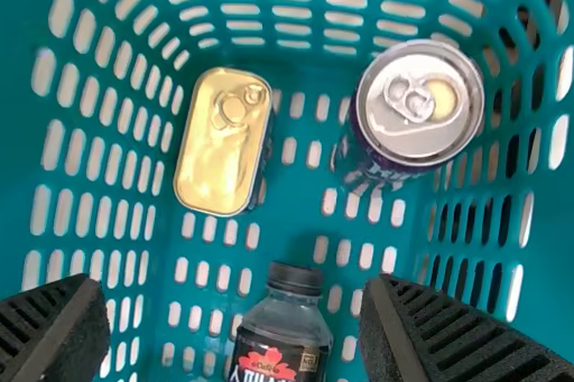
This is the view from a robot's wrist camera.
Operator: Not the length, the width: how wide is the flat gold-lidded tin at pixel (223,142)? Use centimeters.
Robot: ~5.7 cm
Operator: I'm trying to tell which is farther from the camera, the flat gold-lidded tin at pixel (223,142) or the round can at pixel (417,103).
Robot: the flat gold-lidded tin
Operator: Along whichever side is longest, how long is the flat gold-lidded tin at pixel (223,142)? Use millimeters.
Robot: ~102 mm
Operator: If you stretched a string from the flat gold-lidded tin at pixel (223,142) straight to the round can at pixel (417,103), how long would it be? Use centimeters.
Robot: ~14.8 cm
